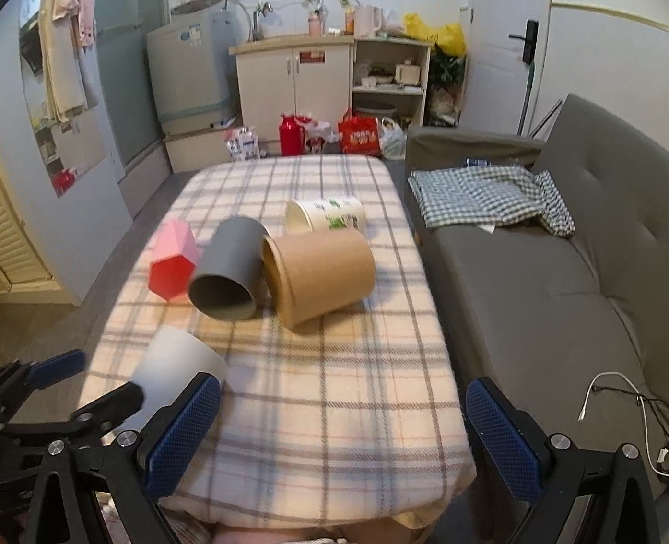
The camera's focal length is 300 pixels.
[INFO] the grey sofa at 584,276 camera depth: 60.6 centimeters
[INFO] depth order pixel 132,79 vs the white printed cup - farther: pixel 132,79
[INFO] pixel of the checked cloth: 488,194
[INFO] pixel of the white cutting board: no white cutting board visible
